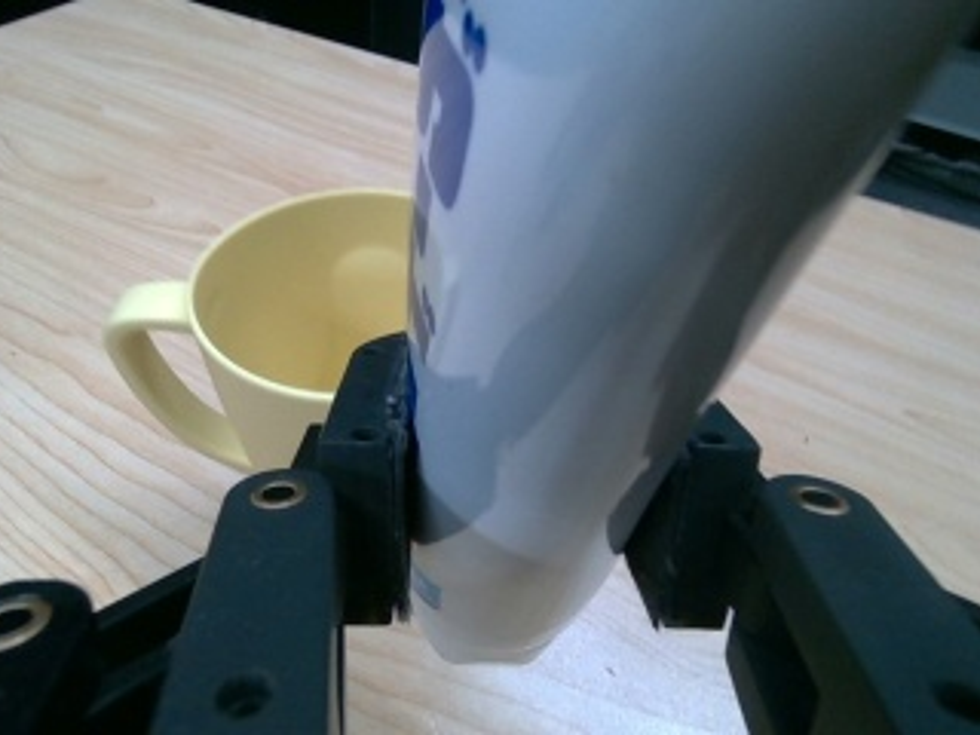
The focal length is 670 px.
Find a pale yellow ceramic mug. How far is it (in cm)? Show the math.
Location: (292, 295)
Opposite edges: (165, 426), (366, 191)
Size in the image = √((366 − 165)² + (426 − 191)²) = 309 px
Actual size ≈ 9.9 cm
Distance from the camera = focal length × actual size ÷ size in the image = 670 × 9.9 ÷ 309 = 21.5 cm
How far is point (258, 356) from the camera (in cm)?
20.7
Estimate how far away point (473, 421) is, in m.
0.070
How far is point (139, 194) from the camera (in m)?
0.380
